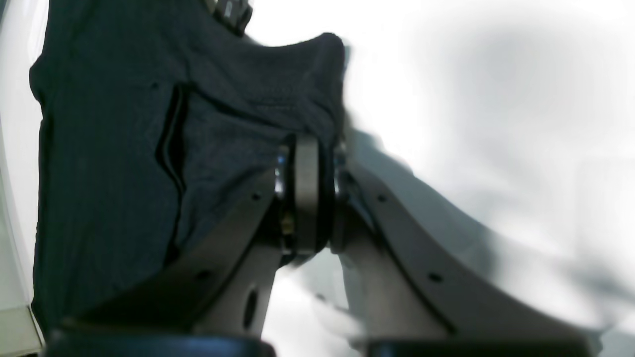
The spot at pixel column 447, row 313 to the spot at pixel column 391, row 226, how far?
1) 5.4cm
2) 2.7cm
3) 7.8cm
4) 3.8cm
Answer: 2) 2.7cm
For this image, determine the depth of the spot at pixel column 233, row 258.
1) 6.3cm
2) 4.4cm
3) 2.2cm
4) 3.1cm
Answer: 1) 6.3cm
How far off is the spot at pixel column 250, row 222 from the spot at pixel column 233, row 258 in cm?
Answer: 1.4cm
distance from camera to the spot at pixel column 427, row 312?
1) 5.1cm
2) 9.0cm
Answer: 1) 5.1cm
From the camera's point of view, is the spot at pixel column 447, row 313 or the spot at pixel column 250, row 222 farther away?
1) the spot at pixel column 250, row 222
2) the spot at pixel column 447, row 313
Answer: 1) the spot at pixel column 250, row 222
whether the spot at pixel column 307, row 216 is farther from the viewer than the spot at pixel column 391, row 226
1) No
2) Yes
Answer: 2) Yes
